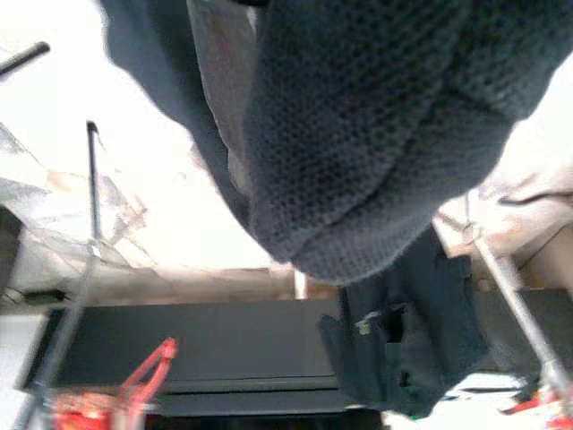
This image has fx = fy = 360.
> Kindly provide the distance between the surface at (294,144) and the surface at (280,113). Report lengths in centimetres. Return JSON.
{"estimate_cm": 0.7}
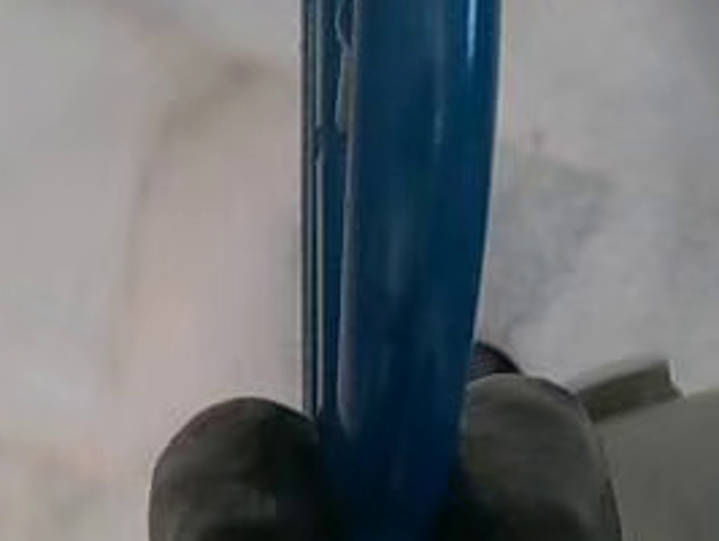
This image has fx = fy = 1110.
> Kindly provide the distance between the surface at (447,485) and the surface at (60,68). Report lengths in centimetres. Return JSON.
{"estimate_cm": 58.9}
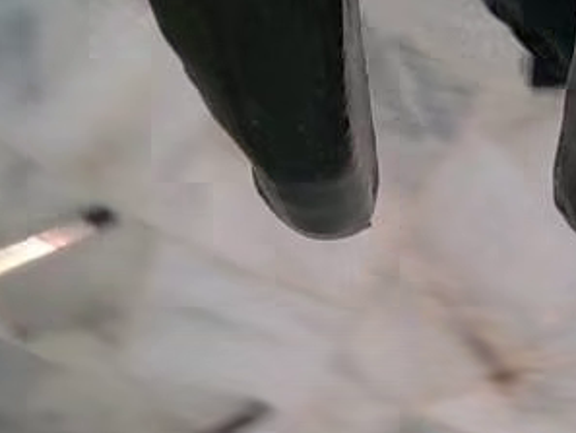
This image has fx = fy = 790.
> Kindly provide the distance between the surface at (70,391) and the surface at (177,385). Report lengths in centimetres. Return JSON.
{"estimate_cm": 12.7}
